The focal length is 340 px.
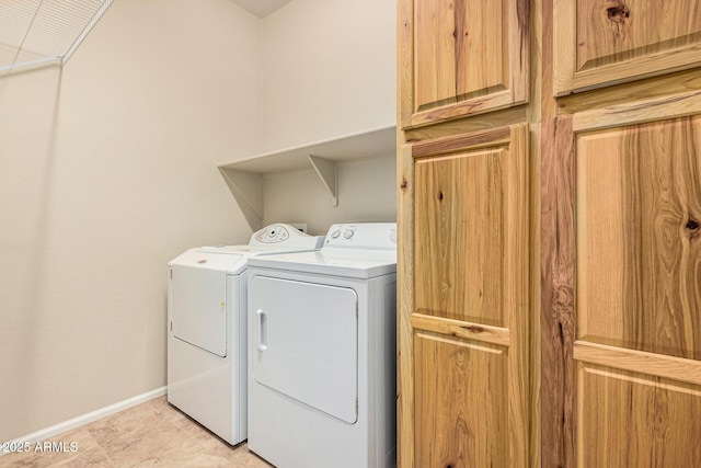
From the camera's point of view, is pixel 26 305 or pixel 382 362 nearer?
pixel 382 362

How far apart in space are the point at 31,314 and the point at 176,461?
43.0 inches

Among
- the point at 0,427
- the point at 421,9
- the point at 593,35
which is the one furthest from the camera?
the point at 0,427

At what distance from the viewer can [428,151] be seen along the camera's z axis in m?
1.15

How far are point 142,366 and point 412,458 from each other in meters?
1.85

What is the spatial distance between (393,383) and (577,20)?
4.33 ft

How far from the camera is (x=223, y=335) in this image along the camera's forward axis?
1753 millimetres

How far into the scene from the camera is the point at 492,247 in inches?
40.2

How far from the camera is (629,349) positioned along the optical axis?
826 mm

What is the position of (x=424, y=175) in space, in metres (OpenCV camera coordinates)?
(0.25, -0.20, 1.16)

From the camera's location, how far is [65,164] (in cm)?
190

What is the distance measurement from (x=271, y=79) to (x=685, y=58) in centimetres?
271

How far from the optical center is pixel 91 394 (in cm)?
199

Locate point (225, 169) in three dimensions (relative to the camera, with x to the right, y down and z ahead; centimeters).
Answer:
(-97, -50, 266)

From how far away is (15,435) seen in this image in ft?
5.74

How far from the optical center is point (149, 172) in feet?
7.32

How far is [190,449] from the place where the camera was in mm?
1730

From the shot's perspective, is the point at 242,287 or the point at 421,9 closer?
the point at 421,9

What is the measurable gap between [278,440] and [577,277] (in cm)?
141

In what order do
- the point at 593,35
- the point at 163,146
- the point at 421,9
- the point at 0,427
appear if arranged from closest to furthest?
the point at 593,35
the point at 421,9
the point at 0,427
the point at 163,146

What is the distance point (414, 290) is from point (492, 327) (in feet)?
0.90

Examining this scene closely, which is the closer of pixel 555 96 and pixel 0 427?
pixel 555 96

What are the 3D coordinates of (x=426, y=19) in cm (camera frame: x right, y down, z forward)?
(25, -72, 114)
